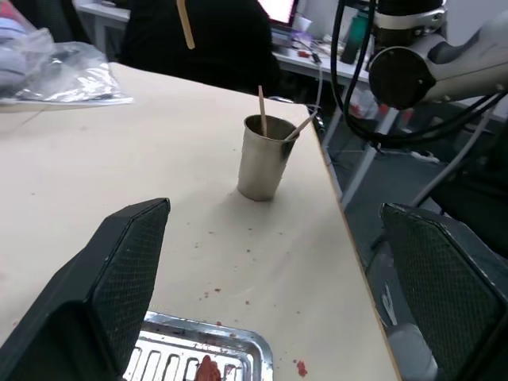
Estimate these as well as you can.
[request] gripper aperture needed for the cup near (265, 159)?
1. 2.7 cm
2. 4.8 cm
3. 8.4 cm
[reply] 2
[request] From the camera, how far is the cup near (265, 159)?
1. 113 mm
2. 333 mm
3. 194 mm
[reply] 2
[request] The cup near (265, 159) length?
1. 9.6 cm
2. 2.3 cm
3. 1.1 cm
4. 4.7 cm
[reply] 1
